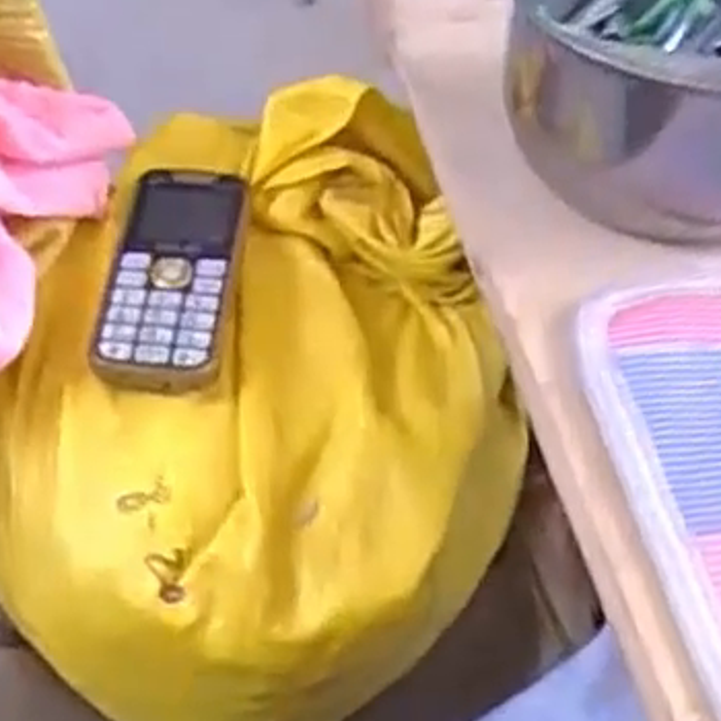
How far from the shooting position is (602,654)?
0.576 m

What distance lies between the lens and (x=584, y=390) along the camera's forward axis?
47.8 cm

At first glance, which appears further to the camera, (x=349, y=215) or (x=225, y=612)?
(x=349, y=215)

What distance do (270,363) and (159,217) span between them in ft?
0.293

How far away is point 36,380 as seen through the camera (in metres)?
0.551

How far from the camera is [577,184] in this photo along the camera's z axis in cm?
54.5

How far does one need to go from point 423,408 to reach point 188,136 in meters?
0.209

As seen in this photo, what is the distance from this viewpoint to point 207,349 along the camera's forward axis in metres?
0.545

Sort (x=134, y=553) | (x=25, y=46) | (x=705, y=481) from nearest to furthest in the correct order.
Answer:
1. (x=705, y=481)
2. (x=134, y=553)
3. (x=25, y=46)

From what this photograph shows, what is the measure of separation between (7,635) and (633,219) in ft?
1.137

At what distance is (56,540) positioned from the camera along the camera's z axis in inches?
20.44

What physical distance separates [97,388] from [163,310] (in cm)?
4.6

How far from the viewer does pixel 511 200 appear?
556 mm

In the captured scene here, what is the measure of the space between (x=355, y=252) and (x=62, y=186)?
0.148 m

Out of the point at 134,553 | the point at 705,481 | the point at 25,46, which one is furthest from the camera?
the point at 25,46

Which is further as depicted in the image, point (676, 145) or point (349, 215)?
point (349, 215)

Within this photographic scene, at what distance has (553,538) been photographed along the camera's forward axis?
2.043ft

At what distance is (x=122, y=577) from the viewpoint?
514 mm

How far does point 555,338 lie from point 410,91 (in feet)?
0.687

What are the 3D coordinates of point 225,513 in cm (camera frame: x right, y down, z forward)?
(-5.7, 6.4, 52.4)

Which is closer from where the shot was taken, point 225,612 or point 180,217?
point 225,612

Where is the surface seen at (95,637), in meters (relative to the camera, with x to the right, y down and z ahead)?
(-0.113, 0.118, 0.534)

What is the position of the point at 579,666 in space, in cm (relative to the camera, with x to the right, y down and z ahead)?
(9.9, 13.9, 58.3)
